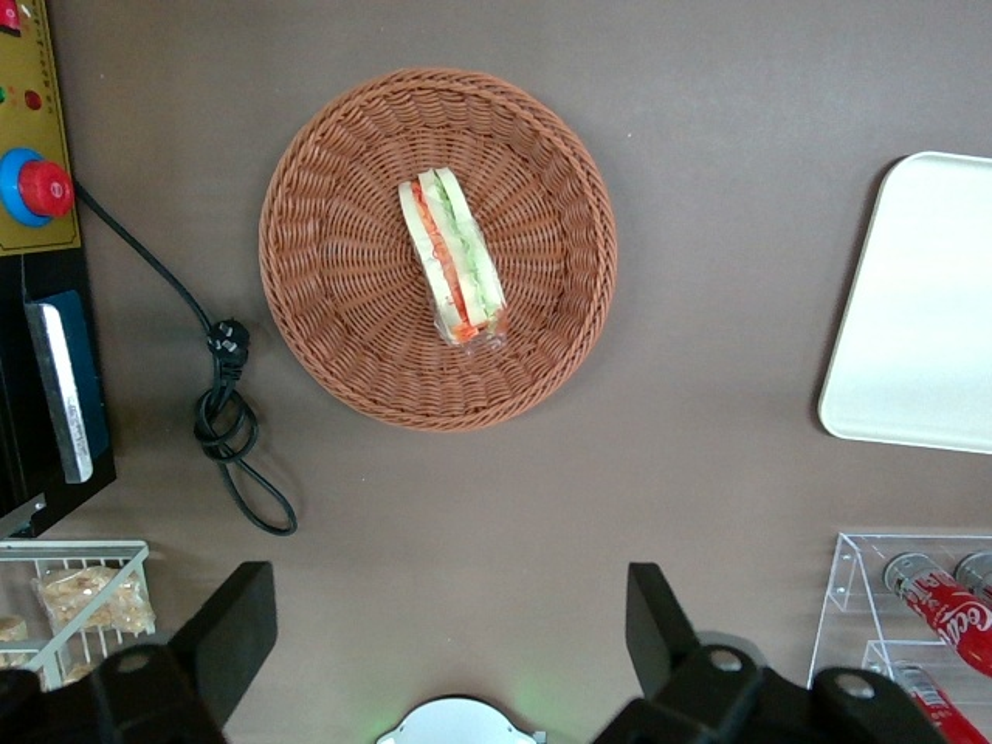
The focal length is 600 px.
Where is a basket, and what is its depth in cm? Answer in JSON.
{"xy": [334, 332], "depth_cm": 54.1}
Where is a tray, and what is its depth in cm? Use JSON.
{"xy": [923, 310], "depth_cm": 55.4}
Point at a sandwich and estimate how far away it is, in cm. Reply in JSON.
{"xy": [451, 256], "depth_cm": 45.2}
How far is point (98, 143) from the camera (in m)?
0.514
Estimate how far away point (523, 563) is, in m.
0.638
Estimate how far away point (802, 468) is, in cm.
60.4
